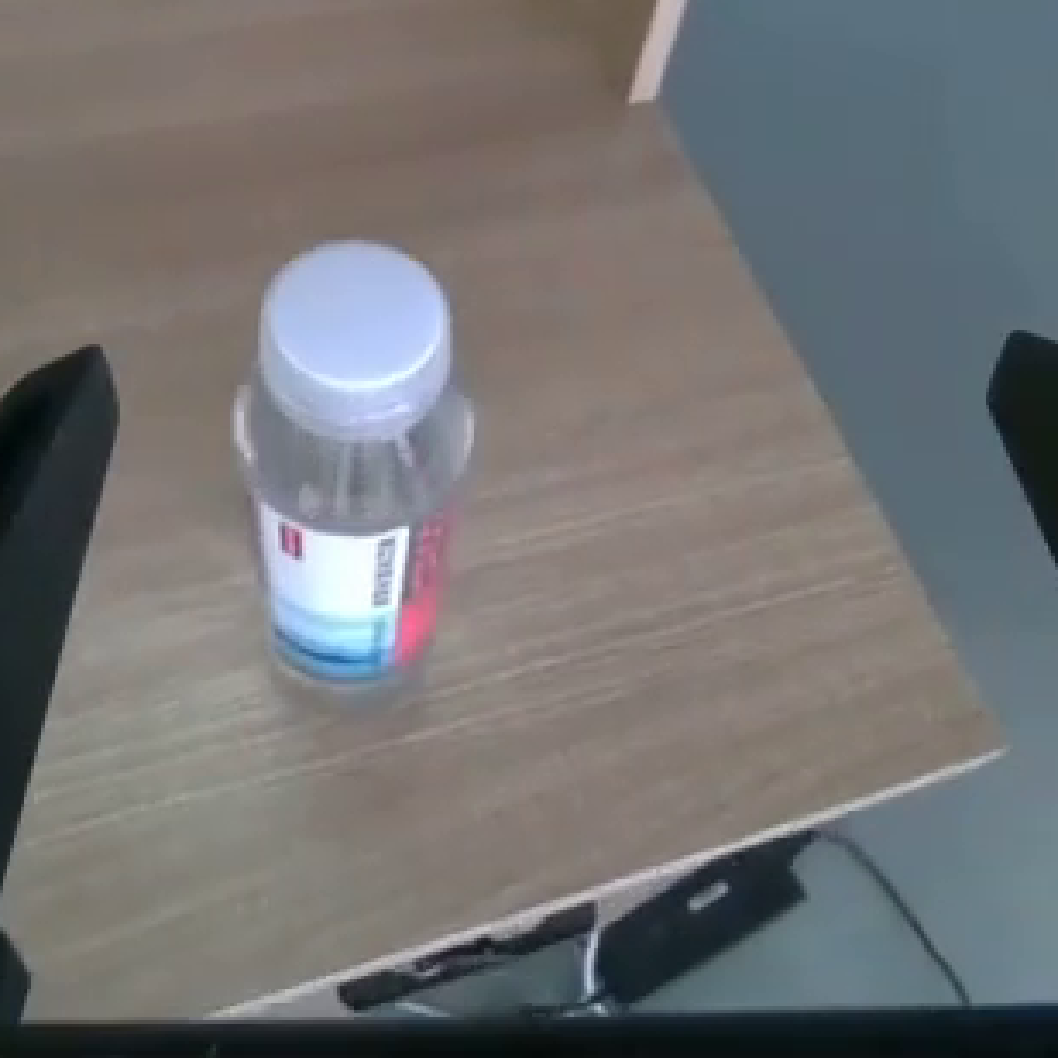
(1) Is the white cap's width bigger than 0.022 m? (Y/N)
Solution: Y
